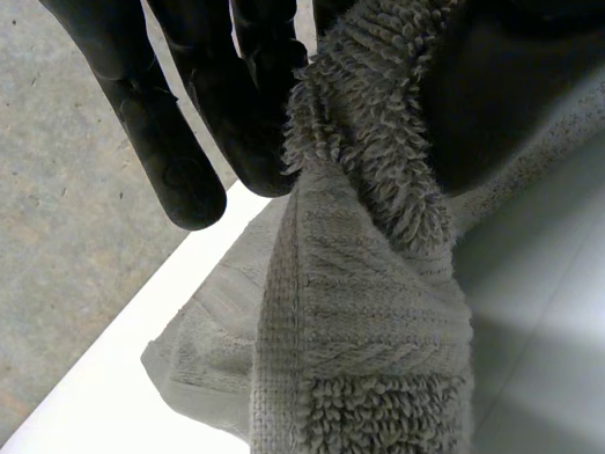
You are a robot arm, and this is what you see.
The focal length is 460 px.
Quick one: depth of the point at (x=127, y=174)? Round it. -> It's roughly 24 inches from the lens.
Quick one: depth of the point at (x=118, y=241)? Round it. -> It's roughly 24 inches from the lens.
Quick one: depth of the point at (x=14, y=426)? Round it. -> It's roughly 22 inches from the lens.
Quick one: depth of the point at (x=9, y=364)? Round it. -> It's roughly 22 inches from the lens.
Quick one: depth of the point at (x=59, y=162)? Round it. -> It's roughly 22 inches from the lens.
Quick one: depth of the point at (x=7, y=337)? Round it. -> It's roughly 22 inches from the lens.
